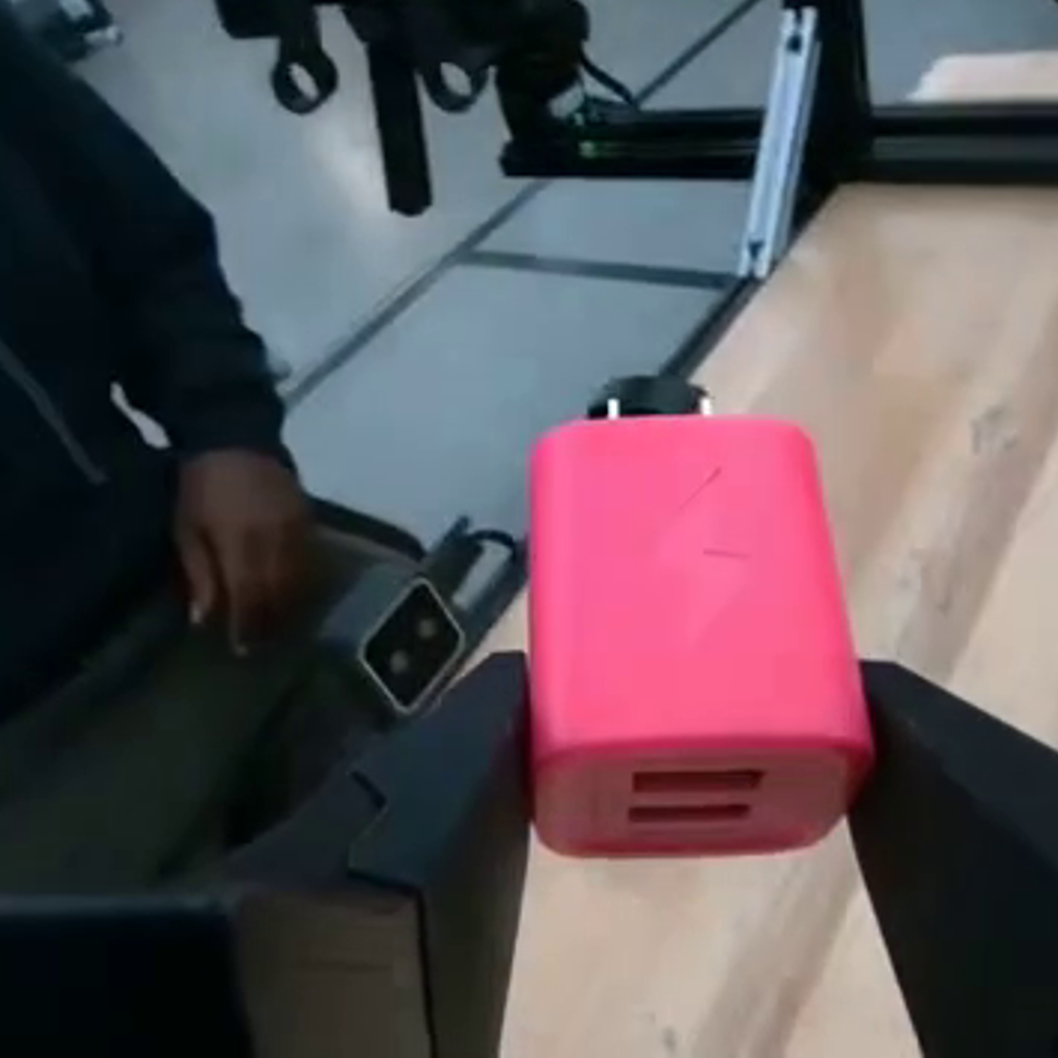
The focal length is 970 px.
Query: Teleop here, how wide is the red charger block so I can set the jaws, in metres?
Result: 0.029 meters
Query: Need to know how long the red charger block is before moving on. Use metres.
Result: 0.044 meters
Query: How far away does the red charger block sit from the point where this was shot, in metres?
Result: 0.082 meters
